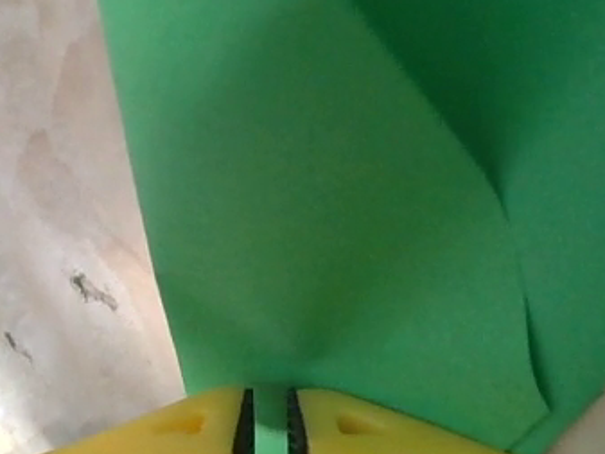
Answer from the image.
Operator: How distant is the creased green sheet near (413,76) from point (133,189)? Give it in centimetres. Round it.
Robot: 6 cm.
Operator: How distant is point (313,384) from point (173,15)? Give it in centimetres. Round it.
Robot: 5 cm.
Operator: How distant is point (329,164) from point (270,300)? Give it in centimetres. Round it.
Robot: 2 cm.
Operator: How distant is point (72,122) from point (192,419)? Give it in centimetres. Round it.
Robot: 5 cm.
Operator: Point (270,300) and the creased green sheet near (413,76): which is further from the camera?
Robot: Point (270,300).
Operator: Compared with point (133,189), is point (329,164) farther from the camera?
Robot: Nope.
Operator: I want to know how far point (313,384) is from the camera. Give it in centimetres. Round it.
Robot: 9 cm.
